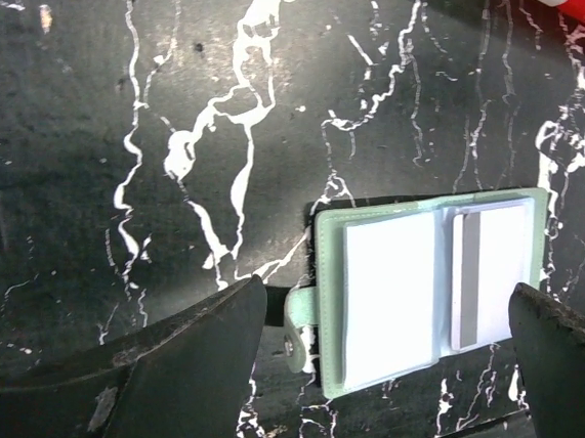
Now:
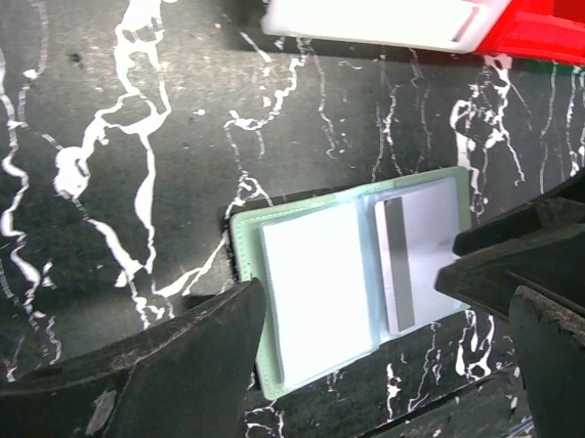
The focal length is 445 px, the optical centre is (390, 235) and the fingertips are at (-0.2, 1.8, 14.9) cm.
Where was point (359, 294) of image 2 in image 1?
[426, 305]
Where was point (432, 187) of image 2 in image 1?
[511, 206]
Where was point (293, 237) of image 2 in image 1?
[372, 240]
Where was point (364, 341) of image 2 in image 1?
[424, 352]
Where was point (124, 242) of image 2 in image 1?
[216, 226]
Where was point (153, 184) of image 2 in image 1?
[249, 174]
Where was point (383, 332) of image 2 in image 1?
[444, 346]
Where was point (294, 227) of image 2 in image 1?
[374, 230]
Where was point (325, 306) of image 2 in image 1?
[393, 312]
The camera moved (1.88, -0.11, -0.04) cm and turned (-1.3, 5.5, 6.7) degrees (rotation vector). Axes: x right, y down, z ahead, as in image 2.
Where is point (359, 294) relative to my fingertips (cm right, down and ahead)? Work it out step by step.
Match in image 1: (426, 305)
Lens distortion: small
Without the rotation = (426, 305) rotated by (1.3, -5.5, -6.7) degrees = (391, 292)
Parallax in x = 391 − 359 = 32 px
Pixels from centre = 391 − 390 = 1 px
Depth = (focal length × move right − pixels from centre × move ahead) ÷ parallax = (445 × 1.88 − 1 × (-0.04)) ÷ 32 = (836.6 − (-0.04)) ÷ 32 = 836.64 ÷ 32 = 26.1 cm
Right of the camera = (x − centre x) × depth ÷ focal length = (359 − 390) × 26.1 ÷ 445 = -1.8 cm
Down from the camera = (y − centre y) × depth ÷ focal length = (294 − 235) × 26.1 ÷ 445 = 3.5 cm
From the fingertips = (right, down, depth) − fingertips = (-1.8, 3.5, 26.1) − (-0.2, 1.8, 14.9) = (-1.6, 1.7, 11.2) cm
Is that point where the fingertips would close? no
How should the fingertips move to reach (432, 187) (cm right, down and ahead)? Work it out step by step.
Match in image 1: (511, 206)
Lens distortion: small
Without the rotation = (511, 206) rotated by (1.3, -5.5, -6.7) degrees = (462, 185)
Parallax in x = 462 − 432 = 30 px
Pixels from centre = 462 − 390 = 72 px
Depth = (focal length × move right − pixels from centre × move ahead) ÷ parallax = (445 × 1.88 − 72 × (-0.04)) ÷ 30 = (836.6 − (-2.88)) ÷ 30 = 839.48 ÷ 30 = 28.0 cm
Right of the camera = (x − centre x) × depth ÷ focal length = (432 − 390) × 28.0 ÷ 445 = 2.6 cm
Down from the camera = (y − centre y) × depth ÷ focal length = (187 − 235) × 28.0 ÷ 445 = -3.0 cm
From the fingertips = (right, down, depth) − fingertips = (2.6, -3.0, 28.0) − (-0.2, 1.8, 14.9) = (2.8, -4.8, 13.1) cm
Is that point where the fingertips would close? no
